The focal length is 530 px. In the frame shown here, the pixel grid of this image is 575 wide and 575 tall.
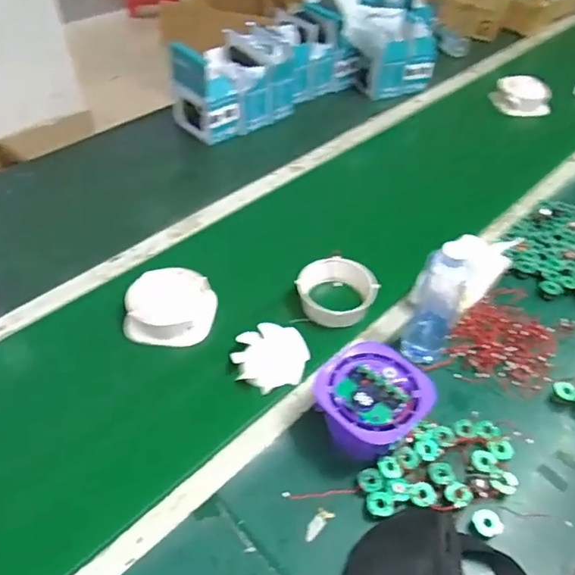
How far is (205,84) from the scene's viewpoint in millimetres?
1138

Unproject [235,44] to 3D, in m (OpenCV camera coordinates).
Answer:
(-0.120, -0.560, 1.226)

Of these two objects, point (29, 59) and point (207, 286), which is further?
point (29, 59)

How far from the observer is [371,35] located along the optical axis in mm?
1320

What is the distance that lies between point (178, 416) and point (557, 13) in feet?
6.026

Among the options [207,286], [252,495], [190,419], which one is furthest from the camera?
[207,286]

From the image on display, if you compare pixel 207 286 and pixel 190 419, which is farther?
pixel 207 286

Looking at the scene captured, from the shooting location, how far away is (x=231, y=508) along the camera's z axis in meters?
0.674

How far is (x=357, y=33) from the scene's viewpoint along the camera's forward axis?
4.336 feet

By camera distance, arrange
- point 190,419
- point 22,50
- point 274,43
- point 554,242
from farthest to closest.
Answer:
point 22,50
point 274,43
point 554,242
point 190,419

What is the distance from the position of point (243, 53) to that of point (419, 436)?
0.926m

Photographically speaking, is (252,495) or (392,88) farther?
(392,88)

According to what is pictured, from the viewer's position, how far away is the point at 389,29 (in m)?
1.313

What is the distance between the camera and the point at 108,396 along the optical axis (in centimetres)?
79.6

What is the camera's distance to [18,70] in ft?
7.795

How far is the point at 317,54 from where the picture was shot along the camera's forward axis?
130.1cm

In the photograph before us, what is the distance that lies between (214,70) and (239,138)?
0.168 m

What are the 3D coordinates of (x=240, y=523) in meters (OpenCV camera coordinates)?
(-0.059, 0.295, 0.658)

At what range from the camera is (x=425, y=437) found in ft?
2.349

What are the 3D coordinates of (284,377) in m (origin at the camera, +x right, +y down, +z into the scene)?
(-0.005, 0.138, 0.803)

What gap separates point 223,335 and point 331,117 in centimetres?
72.9

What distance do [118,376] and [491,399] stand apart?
569mm

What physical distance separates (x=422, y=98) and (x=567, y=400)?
92.9 cm
